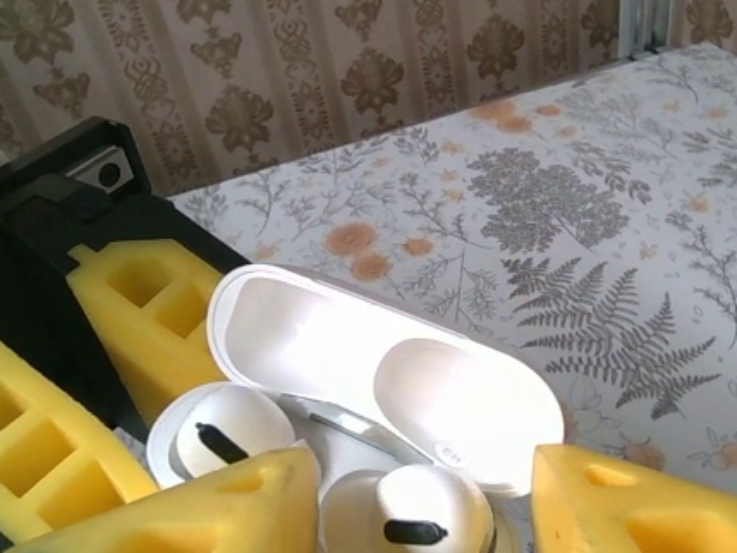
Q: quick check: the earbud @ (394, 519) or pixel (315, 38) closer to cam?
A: the earbud @ (394, 519)
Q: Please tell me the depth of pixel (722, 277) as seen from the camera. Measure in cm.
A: 41.4 cm
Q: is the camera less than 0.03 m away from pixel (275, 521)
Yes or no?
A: no
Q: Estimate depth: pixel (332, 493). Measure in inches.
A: 3.7 in
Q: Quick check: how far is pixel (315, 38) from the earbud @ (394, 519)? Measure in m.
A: 0.621 m
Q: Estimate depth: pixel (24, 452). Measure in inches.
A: 4.3 in
